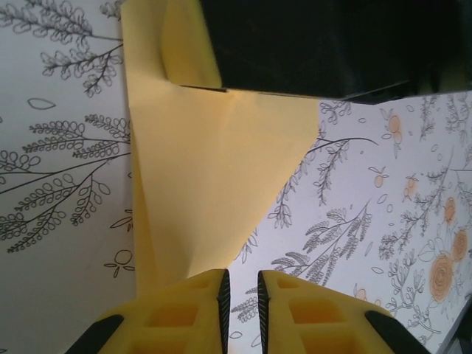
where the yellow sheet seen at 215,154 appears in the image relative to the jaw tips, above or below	above
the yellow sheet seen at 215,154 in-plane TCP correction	12 millimeters left, 27 millimeters up
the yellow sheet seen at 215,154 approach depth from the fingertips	46 millimeters
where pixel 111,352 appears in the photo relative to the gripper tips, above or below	below
